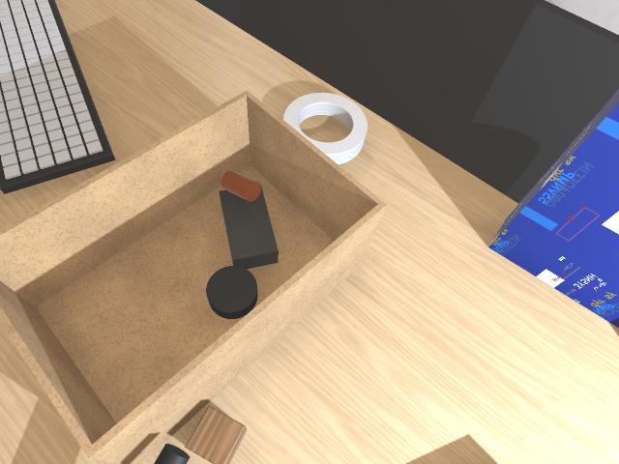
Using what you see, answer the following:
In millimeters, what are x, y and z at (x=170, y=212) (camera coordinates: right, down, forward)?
(-162, -23, 497)

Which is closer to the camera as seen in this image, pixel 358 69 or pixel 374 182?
pixel 374 182

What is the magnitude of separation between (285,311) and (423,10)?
0.621 metres

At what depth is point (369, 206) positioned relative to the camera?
1.337ft

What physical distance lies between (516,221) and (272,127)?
28.6 centimetres

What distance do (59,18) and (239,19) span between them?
0.514 m

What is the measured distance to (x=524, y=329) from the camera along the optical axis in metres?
0.471

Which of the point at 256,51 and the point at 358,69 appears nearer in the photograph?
the point at 256,51

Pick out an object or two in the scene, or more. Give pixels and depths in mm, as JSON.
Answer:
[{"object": "cylinder", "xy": [241, 186], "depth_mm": 465}, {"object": "block", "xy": [249, 230], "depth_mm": 473}, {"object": "cube", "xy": [217, 437], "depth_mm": 360}]

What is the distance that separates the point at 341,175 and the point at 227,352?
19.3 cm

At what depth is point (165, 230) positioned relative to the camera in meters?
0.497

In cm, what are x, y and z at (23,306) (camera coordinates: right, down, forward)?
(-26.2, 6.9, 39.1)

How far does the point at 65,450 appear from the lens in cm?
37.8

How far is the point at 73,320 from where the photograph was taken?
1.427 ft

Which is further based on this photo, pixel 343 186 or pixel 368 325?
pixel 368 325

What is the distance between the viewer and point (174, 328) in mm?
439

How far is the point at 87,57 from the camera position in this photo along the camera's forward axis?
25.30 inches

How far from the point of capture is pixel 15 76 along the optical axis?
587 millimetres
